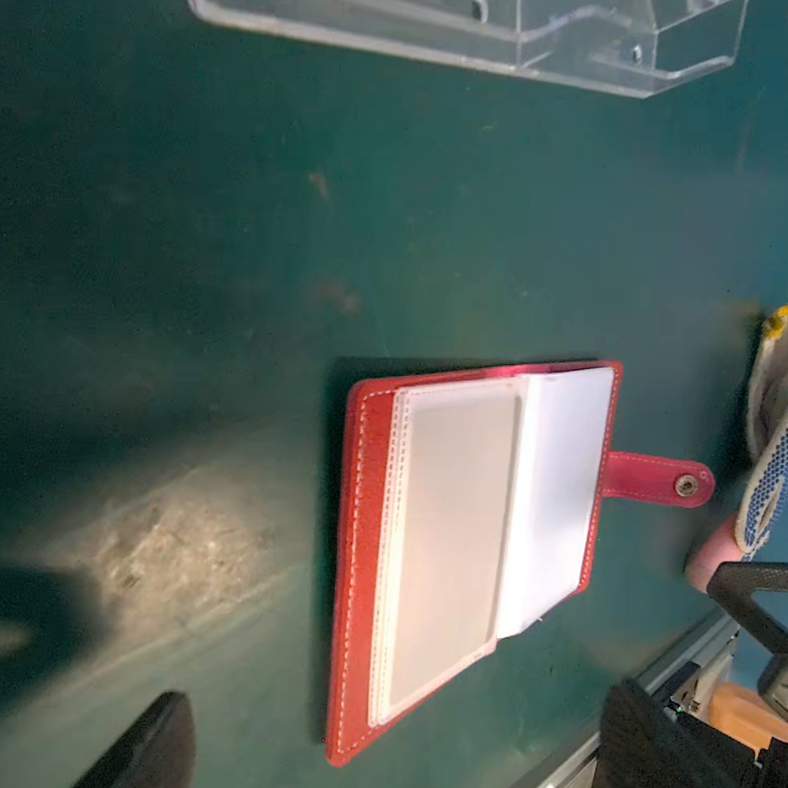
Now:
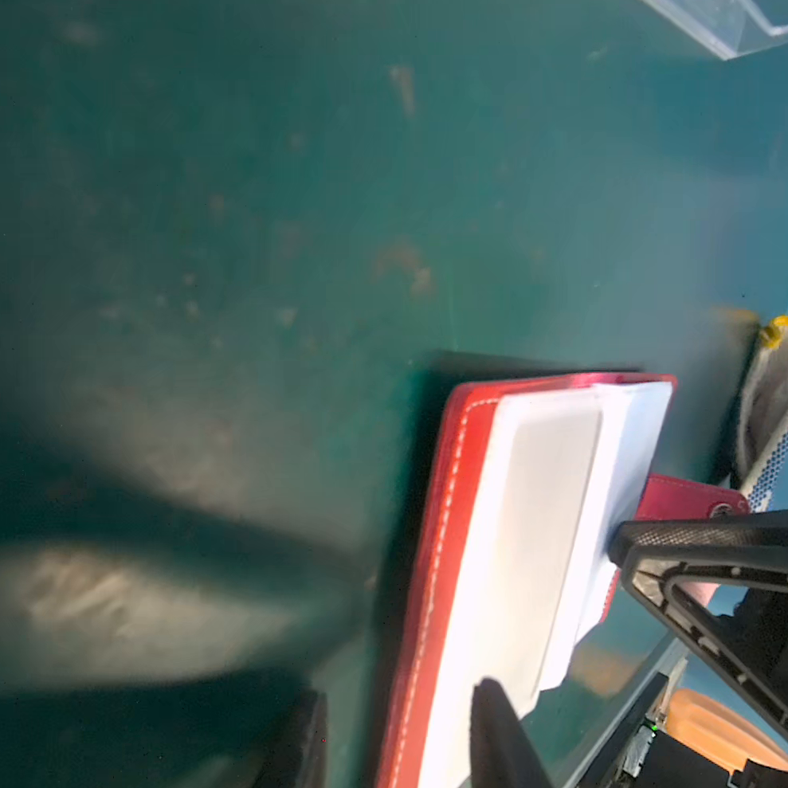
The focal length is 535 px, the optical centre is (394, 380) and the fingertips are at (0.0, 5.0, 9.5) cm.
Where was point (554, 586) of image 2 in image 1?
[491, 551]
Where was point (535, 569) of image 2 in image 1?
[462, 536]
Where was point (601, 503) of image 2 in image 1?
[538, 477]
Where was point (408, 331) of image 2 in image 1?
[344, 341]
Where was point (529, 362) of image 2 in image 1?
[467, 359]
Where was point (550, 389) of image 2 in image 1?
[460, 380]
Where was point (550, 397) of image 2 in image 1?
[457, 387]
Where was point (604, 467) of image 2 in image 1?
[533, 445]
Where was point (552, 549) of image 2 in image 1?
[480, 518]
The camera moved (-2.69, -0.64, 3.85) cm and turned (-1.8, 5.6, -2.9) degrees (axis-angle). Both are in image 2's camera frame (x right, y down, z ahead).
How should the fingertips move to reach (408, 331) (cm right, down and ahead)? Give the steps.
In image 1: (344, 341)
Lens distortion: small
Without the rotation = (344, 341) rotated by (1.8, -5.6, 2.9) degrees = (293, 320)
Parallax in x = 293 - 408 = -115 px
Pixels from centre = 293 - 394 = -101 px
Depth = (focal length * move right - pixels from centre * move ahead) / parallax = (535 * (-2.69) - (-101) * 3.85) / (-115) = (-1439.15 - (-388.85)) / (-115) = -1050.3 / (-115) = 9.1 cm
Right of the camera = (x - centre x) * depth / focal length = (408 - 394) * 9.1 / 535 = 0.2 cm
Down from the camera = (y - centre y) * depth / focal length = (331 - 380) * 9.1 / 535 = -0.8 cm
From the fingertips = (right, down, depth) - fingertips = (0.2, -0.8, 9.1) - (0.0, 5.0, 9.5) = (0.2, -5.8, -0.4) cm
Between the fingers? no
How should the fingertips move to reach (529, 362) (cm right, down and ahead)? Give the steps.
In image 1: (467, 359)
Lens distortion: small
Without the rotation = (467, 359) rotated by (1.8, -5.6, 2.9) degrees = (416, 345)
Parallax in x = 416 - 529 = -113 px
Pixels from centre = 416 - 394 = 22 px
Depth = (focal length * move right - pixels from centre * move ahead) / parallax = (535 * (-2.69) - 22 * 3.85) / (-113) = (-1439.15 - 84.7) / (-113) = -1523.85 / (-113) = 13.5 cm
Right of the camera = (x - centre x) * depth / focal length = (529 - 394) * 13.5 / 535 = 3.4 cm
Down from the camera = (y - centre y) * depth / focal length = (362 - 380) * 13.5 / 535 = -0.5 cm
From the fingertips = (right, down, depth) - fingertips = (3.4, -0.5, 13.5) - (0.0, 5.0, 9.5) = (3.4, -5.5, 4.0) cm
Between the fingers? no
